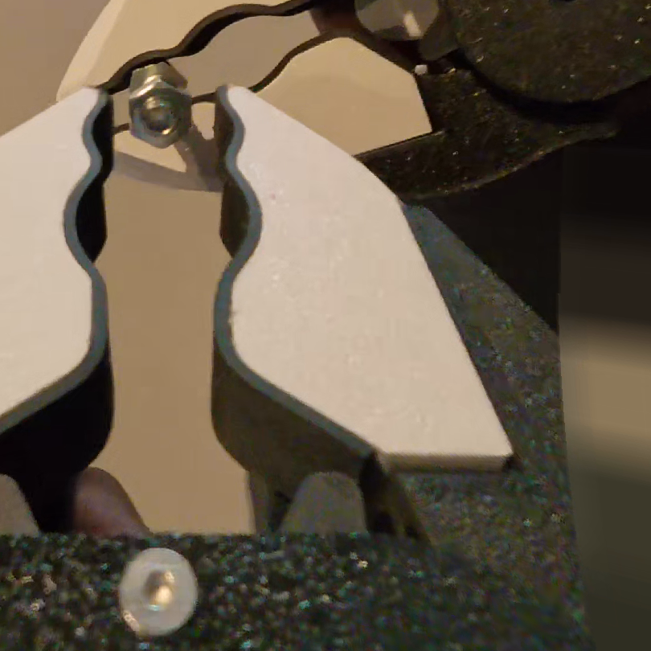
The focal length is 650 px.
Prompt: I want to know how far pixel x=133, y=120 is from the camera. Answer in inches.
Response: Roughly 5.7 inches.

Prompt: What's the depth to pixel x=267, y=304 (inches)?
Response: Roughly 3.3 inches.

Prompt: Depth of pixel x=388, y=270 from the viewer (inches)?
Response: Roughly 3.6 inches.

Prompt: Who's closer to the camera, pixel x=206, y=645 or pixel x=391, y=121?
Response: Pixel x=206, y=645.

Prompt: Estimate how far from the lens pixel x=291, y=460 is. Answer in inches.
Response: Roughly 3.0 inches.

